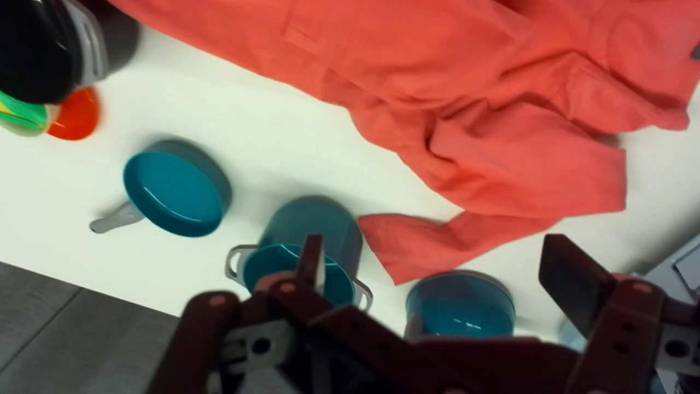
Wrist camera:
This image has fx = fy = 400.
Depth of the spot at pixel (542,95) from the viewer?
about 317 mm
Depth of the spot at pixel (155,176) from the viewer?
about 444 mm
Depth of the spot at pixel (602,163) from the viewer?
about 323 mm
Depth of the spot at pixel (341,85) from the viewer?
about 344 mm
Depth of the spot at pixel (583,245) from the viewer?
about 406 mm
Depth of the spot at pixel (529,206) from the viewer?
about 357 mm
